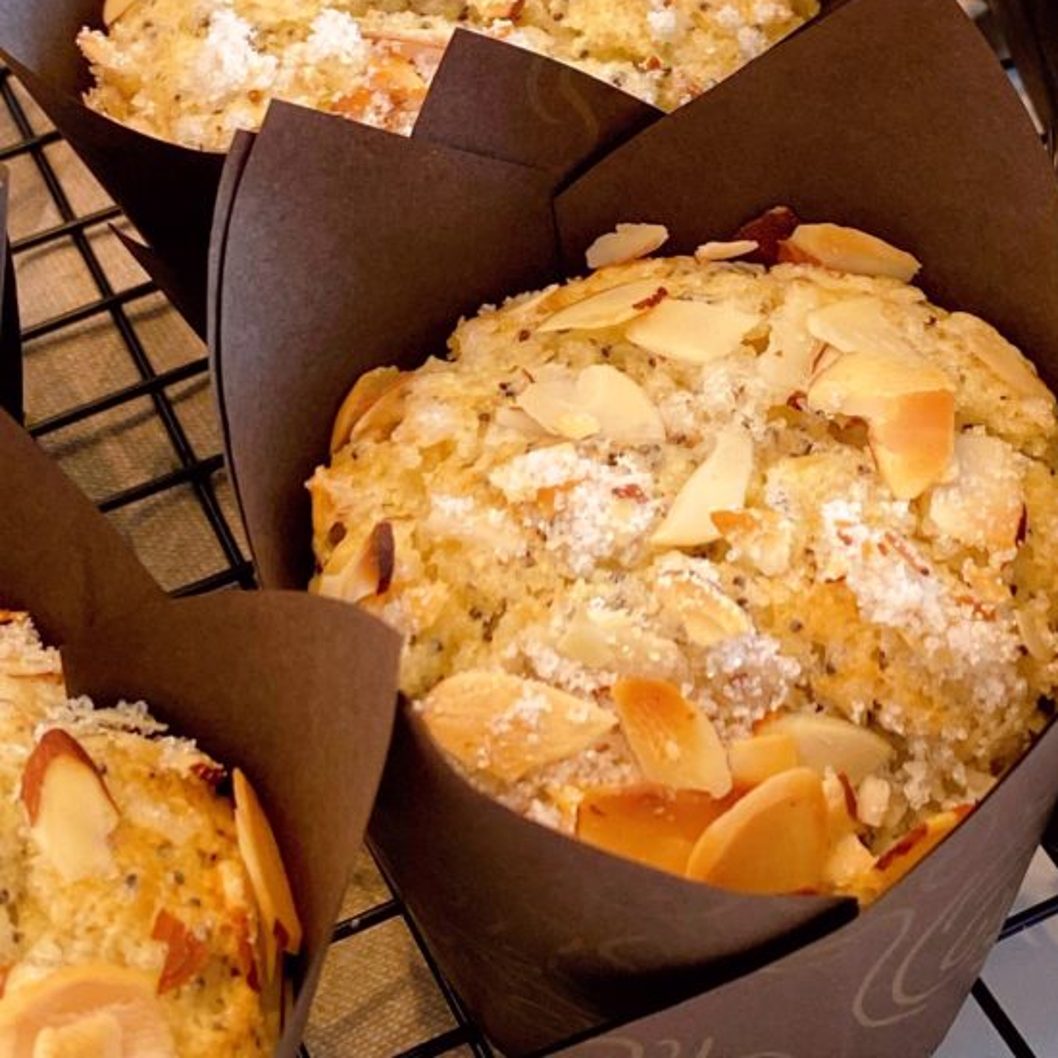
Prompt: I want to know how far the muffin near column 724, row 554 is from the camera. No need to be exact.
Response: 31 centimeters, roughly.

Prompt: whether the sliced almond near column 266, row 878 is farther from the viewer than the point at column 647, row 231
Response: no

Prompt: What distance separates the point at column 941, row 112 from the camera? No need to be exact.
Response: 32 centimeters or so.

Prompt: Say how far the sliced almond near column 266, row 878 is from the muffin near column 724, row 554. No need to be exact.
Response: Around 5 centimeters, point to point.

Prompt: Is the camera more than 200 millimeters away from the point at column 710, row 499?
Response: yes

